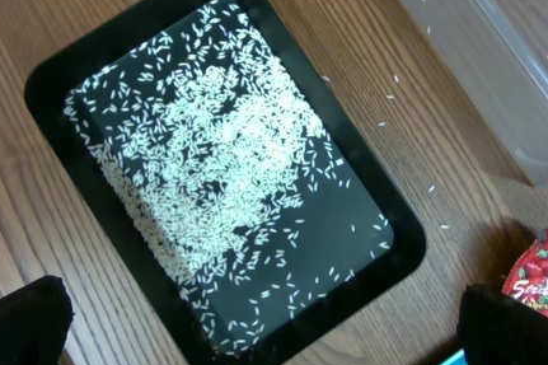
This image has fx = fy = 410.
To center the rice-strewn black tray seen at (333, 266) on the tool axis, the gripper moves 5.3 centimetres right and 14.8 centimetres down.
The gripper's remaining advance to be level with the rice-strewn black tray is 17.9 centimetres.
